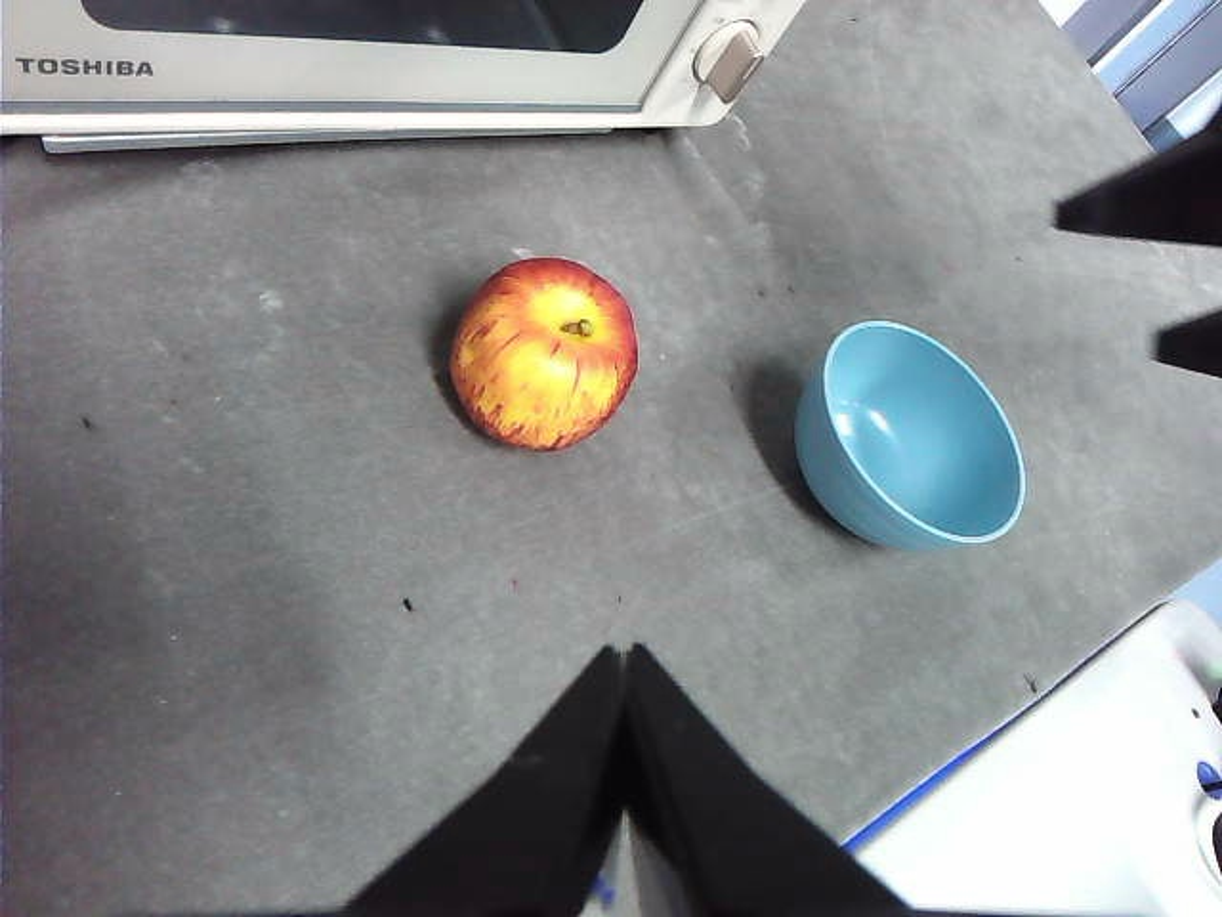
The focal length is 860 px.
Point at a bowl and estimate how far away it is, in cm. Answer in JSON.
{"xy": [909, 457], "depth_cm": 47.3}
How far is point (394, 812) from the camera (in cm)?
28.6
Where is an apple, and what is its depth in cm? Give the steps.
Location: (545, 342)
Edges: (490, 435), (596, 276)
Size in the image = √((596 − 490)² + (435 − 276)²) = 191 px
Real size ≈ 7.7 cm
Depth = focal length × real size / size in the image = 860 × 7.7 / 191 = 34.7 cm
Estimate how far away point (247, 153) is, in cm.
38.0
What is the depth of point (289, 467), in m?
0.324
